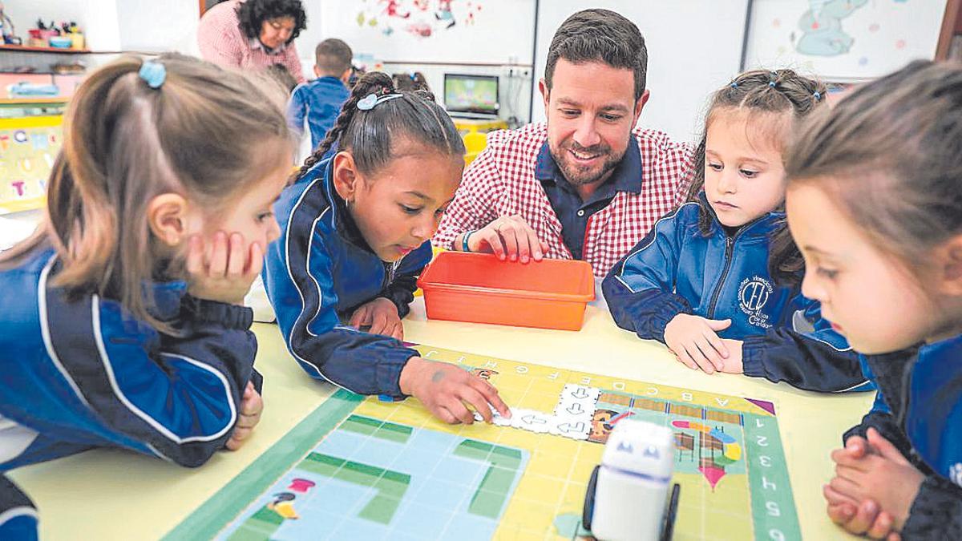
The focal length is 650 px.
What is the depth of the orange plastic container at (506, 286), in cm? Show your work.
Edges: (418, 284), (595, 297)
True span ≈ 30.5 cm
Apparent span = √((595 - 418)² + (297 - 284)²) = 177 px
Distance = focal length · true span / apparent span = 650 · 30.5 / 177 = 112.0 cm
